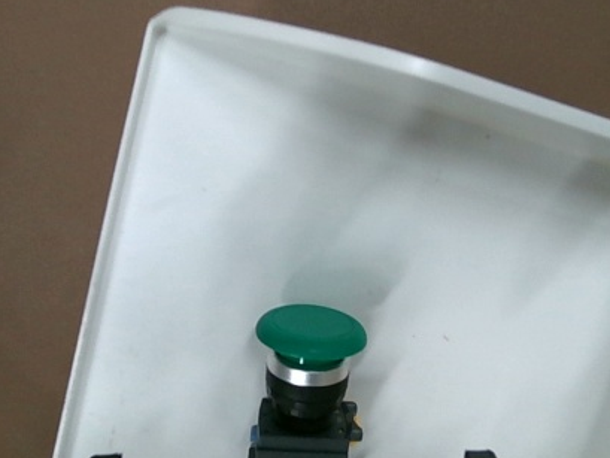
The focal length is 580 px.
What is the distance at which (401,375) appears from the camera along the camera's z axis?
22.5 cm

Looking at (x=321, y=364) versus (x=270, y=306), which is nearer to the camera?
(x=321, y=364)

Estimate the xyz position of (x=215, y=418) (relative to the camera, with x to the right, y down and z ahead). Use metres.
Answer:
(-0.035, 0.074, 0.224)

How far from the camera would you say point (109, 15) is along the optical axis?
269mm

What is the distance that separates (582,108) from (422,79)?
17.5cm

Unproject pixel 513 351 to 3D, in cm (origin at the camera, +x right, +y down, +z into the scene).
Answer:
(8.3, 4.9, 22.5)

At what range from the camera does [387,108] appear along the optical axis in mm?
208

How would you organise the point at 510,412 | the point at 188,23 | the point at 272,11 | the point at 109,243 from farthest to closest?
the point at 272,11 → the point at 510,412 → the point at 109,243 → the point at 188,23

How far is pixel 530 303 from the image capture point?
222 mm

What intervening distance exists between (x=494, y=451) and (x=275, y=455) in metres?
0.097

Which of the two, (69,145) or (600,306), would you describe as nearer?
(600,306)

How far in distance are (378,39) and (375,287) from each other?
12.7cm

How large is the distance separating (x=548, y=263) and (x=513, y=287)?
0.053 ft

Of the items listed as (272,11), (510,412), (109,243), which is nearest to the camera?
(109,243)

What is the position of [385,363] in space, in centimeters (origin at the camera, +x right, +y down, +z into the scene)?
(3.2, 5.3, 22.4)

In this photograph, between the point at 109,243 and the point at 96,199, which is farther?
the point at 96,199

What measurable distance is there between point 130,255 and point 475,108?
0.433ft

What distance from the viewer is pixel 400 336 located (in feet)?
0.729

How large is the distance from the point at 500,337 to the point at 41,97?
23.0cm

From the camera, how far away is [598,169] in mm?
214

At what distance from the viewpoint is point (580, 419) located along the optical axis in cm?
23.1

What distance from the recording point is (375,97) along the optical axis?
0.678ft

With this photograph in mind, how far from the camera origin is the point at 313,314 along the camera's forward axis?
0.208 m
